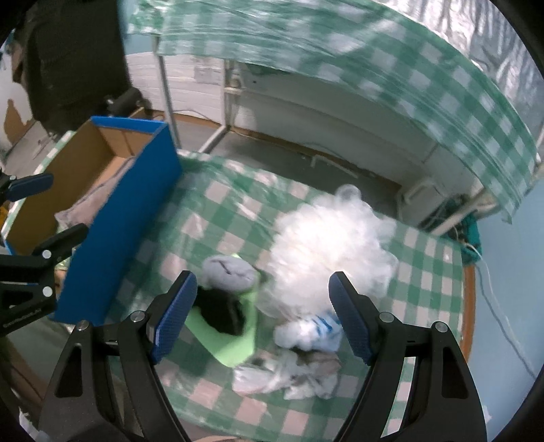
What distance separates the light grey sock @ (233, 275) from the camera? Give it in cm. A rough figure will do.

24 centimetres.

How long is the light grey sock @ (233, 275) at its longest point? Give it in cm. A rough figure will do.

7 centimetres.

